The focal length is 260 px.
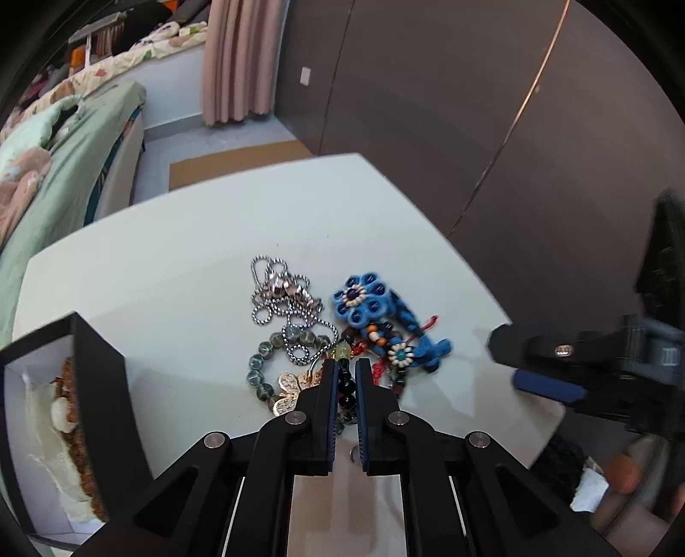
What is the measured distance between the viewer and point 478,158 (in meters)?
0.474

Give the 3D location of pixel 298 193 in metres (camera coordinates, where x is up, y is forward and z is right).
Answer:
(0.099, 0.235, -0.044)

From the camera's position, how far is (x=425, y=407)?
147 millimetres

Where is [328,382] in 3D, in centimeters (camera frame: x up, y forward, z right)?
(-3.3, 9.9, -0.7)

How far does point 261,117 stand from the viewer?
4.356ft

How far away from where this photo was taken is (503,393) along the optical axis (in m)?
0.158

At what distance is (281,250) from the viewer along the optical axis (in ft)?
0.638

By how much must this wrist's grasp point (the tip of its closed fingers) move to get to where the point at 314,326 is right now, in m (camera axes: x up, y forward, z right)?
(0.017, 0.035, -0.019)

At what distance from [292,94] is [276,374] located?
1465 mm

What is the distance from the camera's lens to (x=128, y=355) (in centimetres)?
12.5

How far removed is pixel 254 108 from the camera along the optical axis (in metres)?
1.201

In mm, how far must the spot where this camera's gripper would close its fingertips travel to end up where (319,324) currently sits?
43

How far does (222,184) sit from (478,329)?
26.7 cm

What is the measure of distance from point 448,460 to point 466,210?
0.617m

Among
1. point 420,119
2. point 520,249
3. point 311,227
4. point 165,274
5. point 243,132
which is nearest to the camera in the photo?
point 165,274

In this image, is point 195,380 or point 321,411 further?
point 195,380

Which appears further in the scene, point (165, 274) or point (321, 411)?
point (165, 274)

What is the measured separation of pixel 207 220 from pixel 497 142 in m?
0.552

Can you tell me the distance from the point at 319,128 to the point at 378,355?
1.138 m

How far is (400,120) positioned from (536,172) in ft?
1.375

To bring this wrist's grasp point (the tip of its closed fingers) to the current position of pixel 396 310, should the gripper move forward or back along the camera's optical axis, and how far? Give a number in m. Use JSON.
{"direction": "forward", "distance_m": 0.040}

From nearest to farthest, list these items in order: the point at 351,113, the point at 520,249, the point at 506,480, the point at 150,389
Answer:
the point at 506,480
the point at 150,389
the point at 520,249
the point at 351,113

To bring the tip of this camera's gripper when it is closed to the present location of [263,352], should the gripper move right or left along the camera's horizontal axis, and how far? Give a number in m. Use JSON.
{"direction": "left", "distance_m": 0.047}

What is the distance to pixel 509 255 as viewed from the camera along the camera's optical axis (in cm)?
49.6

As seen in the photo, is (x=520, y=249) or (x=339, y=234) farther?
(x=520, y=249)

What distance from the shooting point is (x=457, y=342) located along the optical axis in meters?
0.177

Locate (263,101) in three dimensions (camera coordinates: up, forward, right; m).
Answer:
(1.142, 1.169, -0.474)
